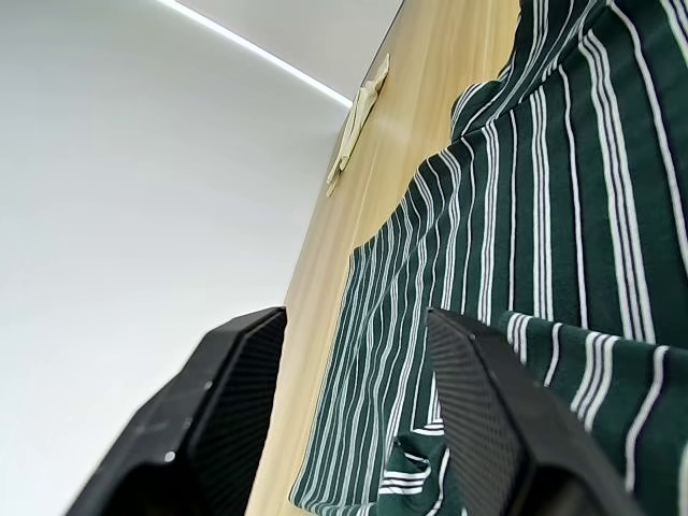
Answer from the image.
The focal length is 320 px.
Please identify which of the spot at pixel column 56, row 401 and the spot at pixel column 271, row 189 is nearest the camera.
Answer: the spot at pixel column 56, row 401
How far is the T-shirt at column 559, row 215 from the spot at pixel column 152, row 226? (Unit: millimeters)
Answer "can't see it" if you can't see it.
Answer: approx. 750 mm
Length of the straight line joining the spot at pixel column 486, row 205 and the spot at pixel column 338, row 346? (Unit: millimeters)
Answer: approx. 239 mm
